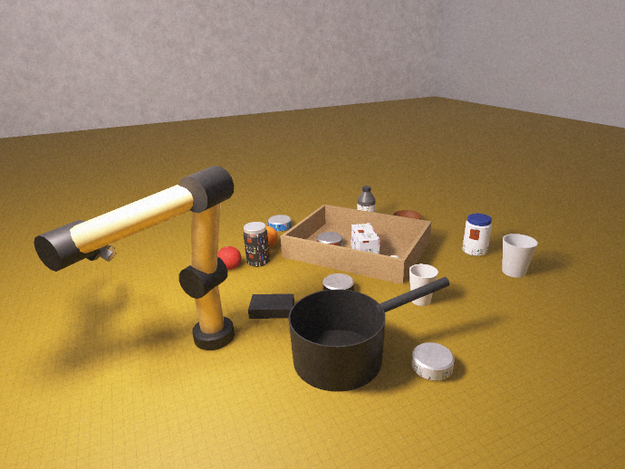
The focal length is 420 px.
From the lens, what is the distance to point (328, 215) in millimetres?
1563

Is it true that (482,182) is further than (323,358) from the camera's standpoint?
Yes

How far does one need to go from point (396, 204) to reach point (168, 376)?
1155mm

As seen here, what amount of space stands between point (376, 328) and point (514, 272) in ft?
1.688

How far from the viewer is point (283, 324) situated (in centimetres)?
104.0

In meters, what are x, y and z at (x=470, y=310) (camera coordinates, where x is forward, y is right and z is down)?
(1.061, 0.402, 0.192)

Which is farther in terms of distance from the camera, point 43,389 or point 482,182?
point 482,182

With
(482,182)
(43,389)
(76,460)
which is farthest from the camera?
(482,182)

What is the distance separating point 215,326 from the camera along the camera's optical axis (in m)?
0.959

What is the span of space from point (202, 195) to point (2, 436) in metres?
0.566

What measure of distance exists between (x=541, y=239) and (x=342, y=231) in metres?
0.672

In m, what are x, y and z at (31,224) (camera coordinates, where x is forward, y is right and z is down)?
(1.697, -1.101, -0.040)

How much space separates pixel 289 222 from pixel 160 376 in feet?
2.526

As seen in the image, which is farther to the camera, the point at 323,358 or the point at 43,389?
the point at 43,389

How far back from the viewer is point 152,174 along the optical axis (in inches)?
89.32

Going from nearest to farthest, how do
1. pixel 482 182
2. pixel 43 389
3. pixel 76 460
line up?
1. pixel 76 460
2. pixel 43 389
3. pixel 482 182

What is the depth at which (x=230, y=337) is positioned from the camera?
0.978 metres

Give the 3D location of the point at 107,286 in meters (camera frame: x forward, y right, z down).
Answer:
(1.240, -0.592, 0.151)

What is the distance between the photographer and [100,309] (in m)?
1.135

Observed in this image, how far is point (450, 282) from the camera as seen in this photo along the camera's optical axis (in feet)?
3.889

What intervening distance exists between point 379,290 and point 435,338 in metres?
0.234

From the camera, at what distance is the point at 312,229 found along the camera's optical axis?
150.0 cm

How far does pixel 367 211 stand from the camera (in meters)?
1.489
